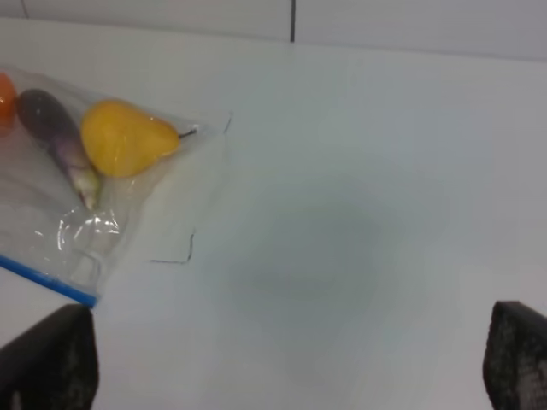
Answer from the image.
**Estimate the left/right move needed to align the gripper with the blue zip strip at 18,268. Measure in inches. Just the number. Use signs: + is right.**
-8.5

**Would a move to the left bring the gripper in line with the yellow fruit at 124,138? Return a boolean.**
True

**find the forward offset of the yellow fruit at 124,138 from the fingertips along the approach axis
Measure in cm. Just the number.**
40.3

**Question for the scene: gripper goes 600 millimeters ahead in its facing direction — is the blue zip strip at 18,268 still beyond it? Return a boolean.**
False

